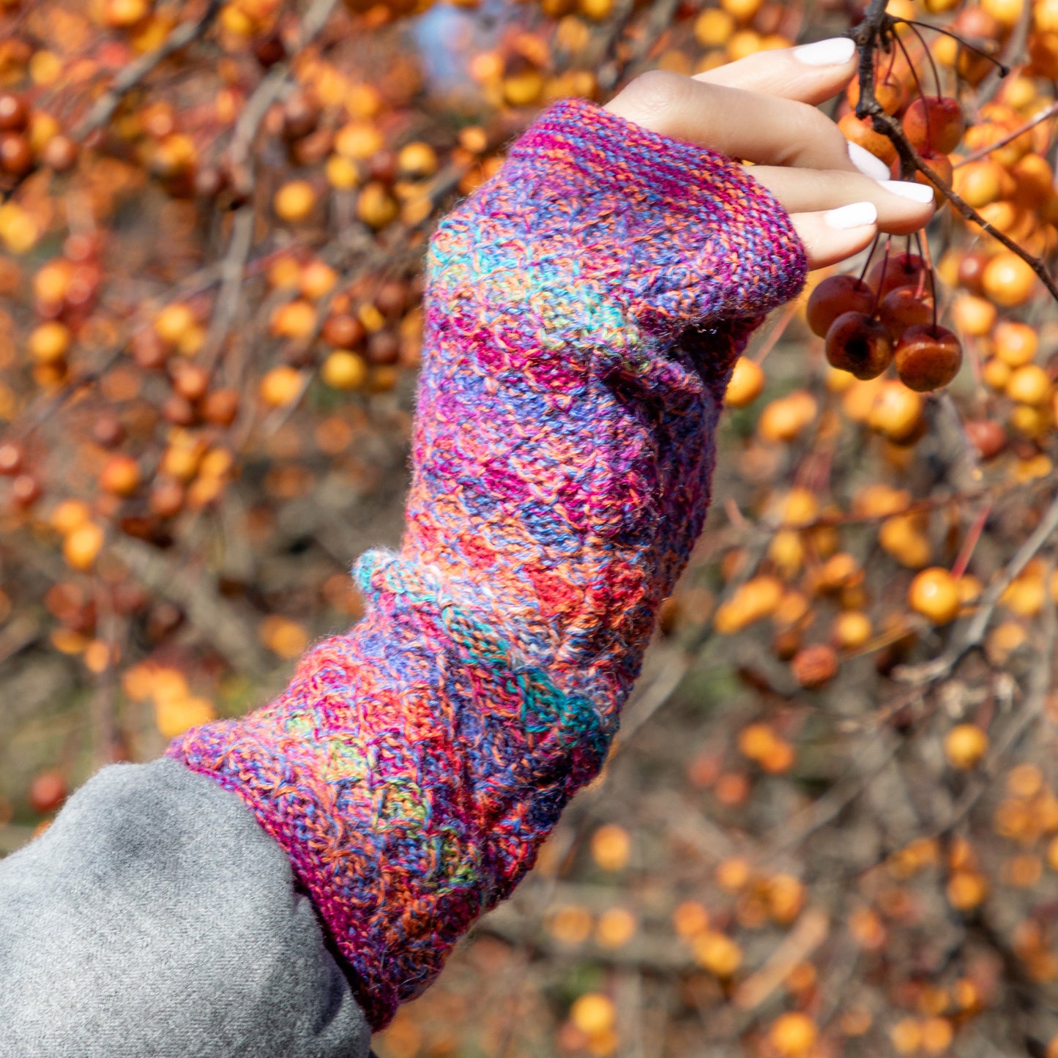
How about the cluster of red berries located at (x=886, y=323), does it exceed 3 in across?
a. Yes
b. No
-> b. No
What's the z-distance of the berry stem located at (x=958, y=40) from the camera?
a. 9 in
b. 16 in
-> b. 16 in
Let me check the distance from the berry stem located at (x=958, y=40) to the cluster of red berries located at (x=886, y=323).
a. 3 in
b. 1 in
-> a. 3 in
